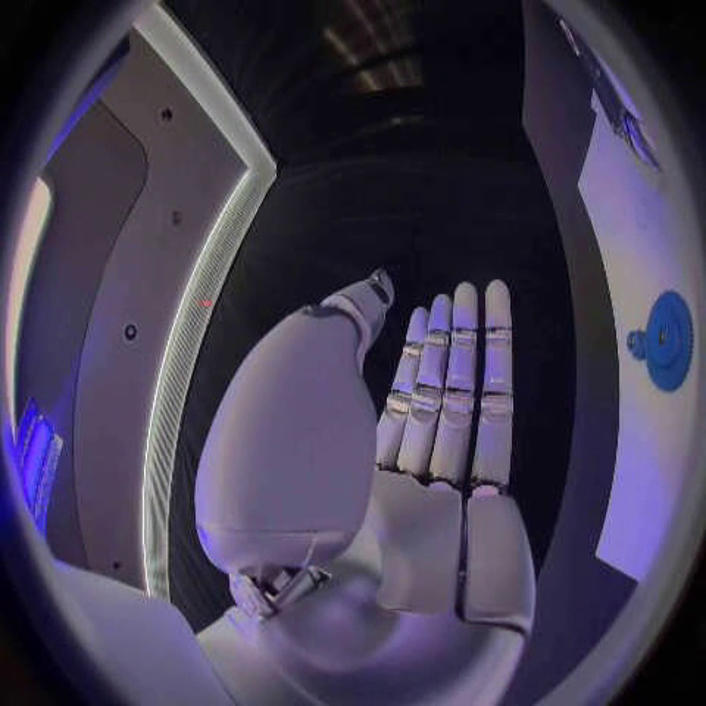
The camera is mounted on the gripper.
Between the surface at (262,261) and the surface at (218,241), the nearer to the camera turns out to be the surface at (262,261).
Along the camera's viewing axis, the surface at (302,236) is 92.1 cm out.
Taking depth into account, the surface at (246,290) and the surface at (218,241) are 70.3 cm apart.
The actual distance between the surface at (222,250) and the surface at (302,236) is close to 92.1 cm.
